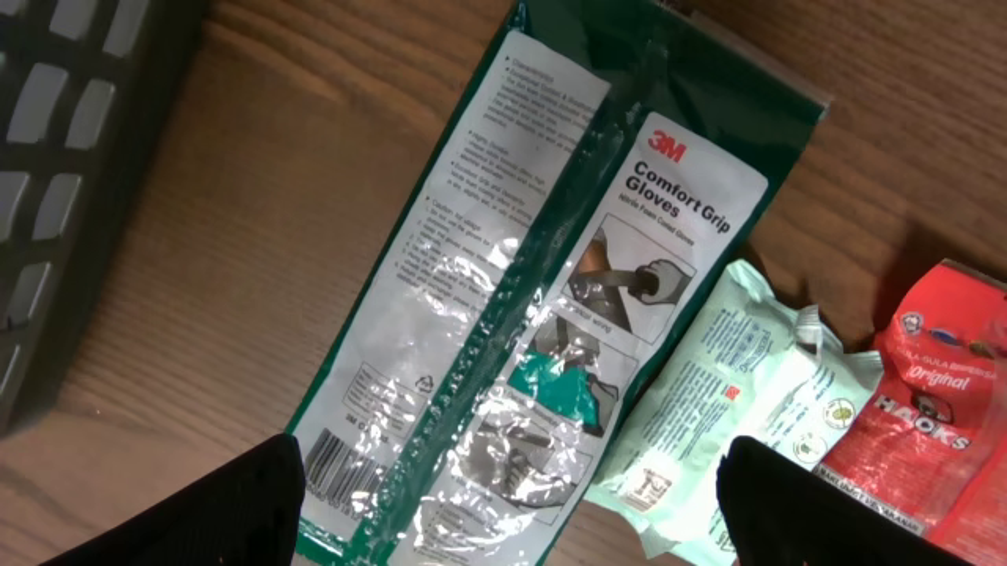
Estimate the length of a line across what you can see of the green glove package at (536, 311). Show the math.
Real size ≈ 12.9 cm
Endpoints: (397, 224), (646, 381)
Apparent size = sqrt((646 - 397)^2 + (381 - 224)^2) = 294 px
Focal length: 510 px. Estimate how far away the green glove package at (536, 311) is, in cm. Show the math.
Distance = focal length * real size / apparent size = 510 * 12.9 / 294 = 22.4 cm
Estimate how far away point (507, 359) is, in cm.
22.4
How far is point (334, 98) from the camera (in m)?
0.230
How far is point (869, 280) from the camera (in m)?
0.230
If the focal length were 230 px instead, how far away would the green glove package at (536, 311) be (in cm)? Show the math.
Distance = focal length * real size / apparent size = 230 * 12.9 / 294 = 10.1 cm
